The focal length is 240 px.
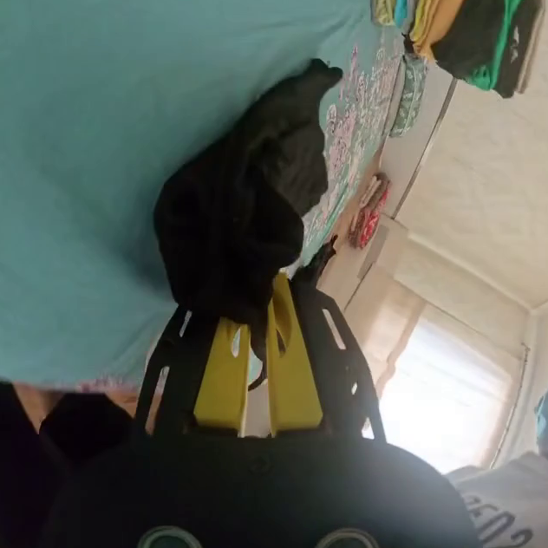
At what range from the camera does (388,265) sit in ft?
6.911

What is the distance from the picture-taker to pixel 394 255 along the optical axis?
2147 mm

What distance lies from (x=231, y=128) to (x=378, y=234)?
2307mm

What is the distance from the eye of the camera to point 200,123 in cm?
15.0

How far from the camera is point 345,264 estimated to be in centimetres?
209.8

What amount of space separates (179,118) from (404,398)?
7.207 ft

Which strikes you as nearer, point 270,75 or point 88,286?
point 88,286

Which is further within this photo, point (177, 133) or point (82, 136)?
point (177, 133)

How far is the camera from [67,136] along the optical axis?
0.076m

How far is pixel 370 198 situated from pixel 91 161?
202.5 centimetres

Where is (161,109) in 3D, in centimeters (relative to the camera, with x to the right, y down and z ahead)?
(-6.6, -9.8, 11.7)

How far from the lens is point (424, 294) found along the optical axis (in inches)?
78.62

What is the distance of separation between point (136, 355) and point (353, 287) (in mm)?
2003

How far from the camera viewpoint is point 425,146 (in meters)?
1.498

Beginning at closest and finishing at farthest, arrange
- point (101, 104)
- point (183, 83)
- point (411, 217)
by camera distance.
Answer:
1. point (101, 104)
2. point (183, 83)
3. point (411, 217)

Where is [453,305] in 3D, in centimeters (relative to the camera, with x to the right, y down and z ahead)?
(168.6, 29.1, 192.1)

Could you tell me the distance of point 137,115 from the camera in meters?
0.105

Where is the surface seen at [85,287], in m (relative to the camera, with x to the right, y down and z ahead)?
(-0.115, 0.008, 0.122)

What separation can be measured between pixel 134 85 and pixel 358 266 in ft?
7.101

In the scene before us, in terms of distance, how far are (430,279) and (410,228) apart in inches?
21.36

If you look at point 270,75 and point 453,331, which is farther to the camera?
point 453,331

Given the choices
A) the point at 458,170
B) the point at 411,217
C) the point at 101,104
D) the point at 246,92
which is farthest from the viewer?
the point at 411,217

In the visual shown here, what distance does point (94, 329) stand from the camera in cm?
14.0
